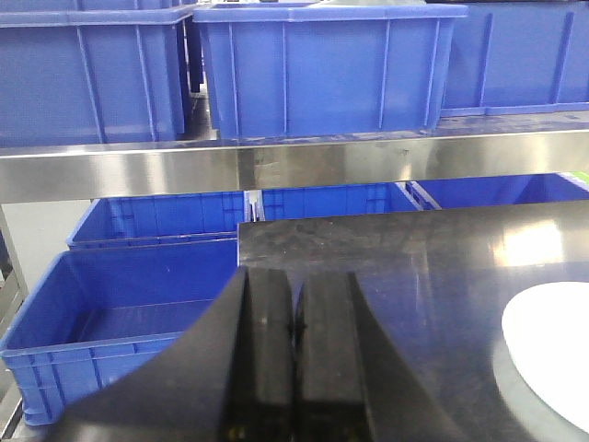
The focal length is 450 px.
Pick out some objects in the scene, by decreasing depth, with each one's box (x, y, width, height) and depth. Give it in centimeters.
blue plastic bin: [67, 183, 349, 67]; 140.0 cm
blue plastic bin: [0, 239, 237, 186]; 111.0 cm
blue plastic bin: [442, 1, 147, 115]; 72.7 cm
blue plastic bin: [194, 3, 274, 135]; 60.8 cm
metal shelf: [0, 111, 589, 93]; 59.4 cm
blue plastic bin: [0, 0, 193, 146]; 54.9 cm
white round plate: [502, 282, 87, 151]; 40.4 cm

